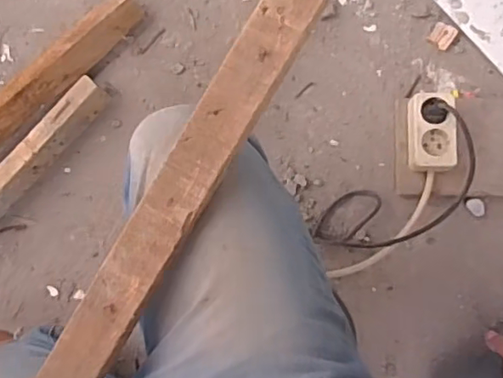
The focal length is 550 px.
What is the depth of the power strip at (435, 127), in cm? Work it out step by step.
Edge pixels: (431, 92), (433, 172)
Real size ≈ 11.0 cm
Size in the image = √((433 − 431)² + (172 − 92)²) = 80 px
Distance = focal length × real size / size in the image = 550 × 11.0 / 80 = 75.6 cm
